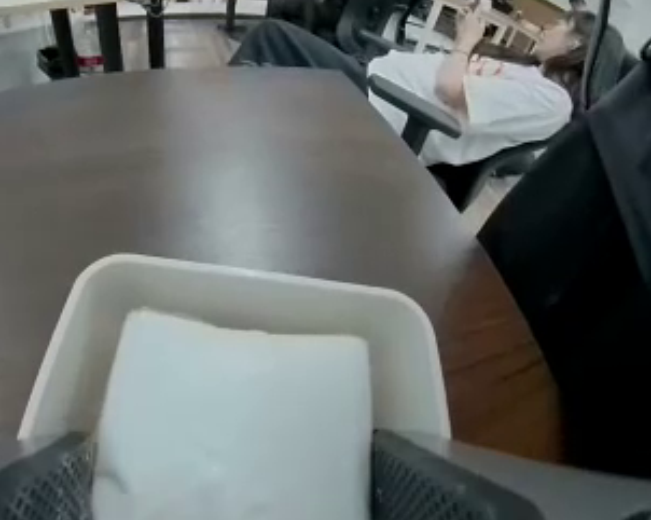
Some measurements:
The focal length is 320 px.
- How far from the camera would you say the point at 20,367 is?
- 11 centimetres
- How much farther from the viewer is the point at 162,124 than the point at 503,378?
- 5 centimetres
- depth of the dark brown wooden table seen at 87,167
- 19 centimetres
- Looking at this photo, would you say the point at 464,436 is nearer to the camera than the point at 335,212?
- yes
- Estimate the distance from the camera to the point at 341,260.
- 21 centimetres
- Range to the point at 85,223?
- 17 centimetres
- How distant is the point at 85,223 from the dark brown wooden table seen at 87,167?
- 6 centimetres
